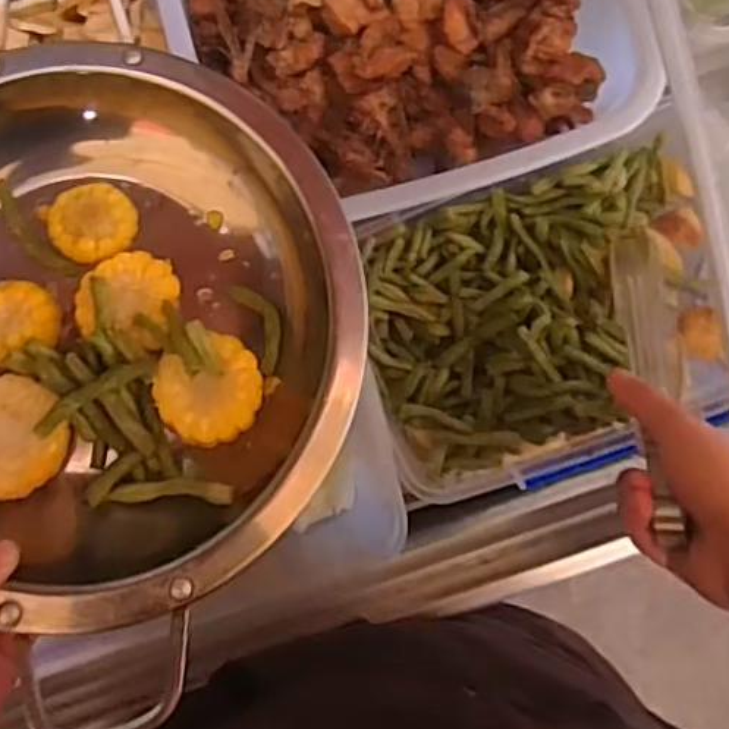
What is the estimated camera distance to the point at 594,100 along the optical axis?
0.60 meters

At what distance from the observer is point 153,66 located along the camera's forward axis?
40.0 cm

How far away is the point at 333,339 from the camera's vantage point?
411mm

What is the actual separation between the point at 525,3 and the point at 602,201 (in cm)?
15.6

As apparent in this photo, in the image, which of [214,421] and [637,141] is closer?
[214,421]

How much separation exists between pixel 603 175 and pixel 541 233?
6.3 cm

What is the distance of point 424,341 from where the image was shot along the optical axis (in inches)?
24.41

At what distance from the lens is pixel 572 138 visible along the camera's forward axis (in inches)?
22.31

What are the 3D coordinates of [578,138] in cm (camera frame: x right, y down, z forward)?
(14.4, -15.8, 56.7)

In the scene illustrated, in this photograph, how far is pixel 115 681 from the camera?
500mm

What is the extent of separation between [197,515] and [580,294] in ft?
1.16

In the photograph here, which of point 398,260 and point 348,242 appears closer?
point 348,242

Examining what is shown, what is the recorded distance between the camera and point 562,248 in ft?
2.06

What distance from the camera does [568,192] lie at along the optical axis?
0.61 meters

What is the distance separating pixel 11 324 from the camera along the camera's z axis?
394 mm

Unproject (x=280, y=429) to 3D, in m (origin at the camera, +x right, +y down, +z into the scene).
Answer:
(-0.045, 0.030, 0.434)

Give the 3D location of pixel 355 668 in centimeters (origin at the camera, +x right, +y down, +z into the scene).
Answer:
(-0.8, 13.1, 41.2)

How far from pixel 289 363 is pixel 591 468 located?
243 mm

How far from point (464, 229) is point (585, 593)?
939mm

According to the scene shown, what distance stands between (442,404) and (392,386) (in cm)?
3.8
